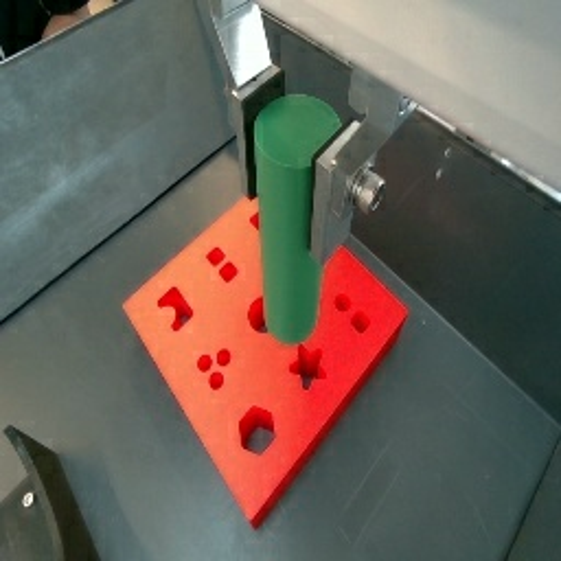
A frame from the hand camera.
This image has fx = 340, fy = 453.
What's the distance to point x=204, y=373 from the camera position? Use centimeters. That's 34.6 cm.
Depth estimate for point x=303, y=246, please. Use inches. Looks like 5.4 in.
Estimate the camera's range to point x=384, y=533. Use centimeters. 32.2 cm, roughly.
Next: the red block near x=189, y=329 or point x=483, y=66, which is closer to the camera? Looks like point x=483, y=66.
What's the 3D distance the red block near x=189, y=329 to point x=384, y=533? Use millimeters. Just about 246 mm.
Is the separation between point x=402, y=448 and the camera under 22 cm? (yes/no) No
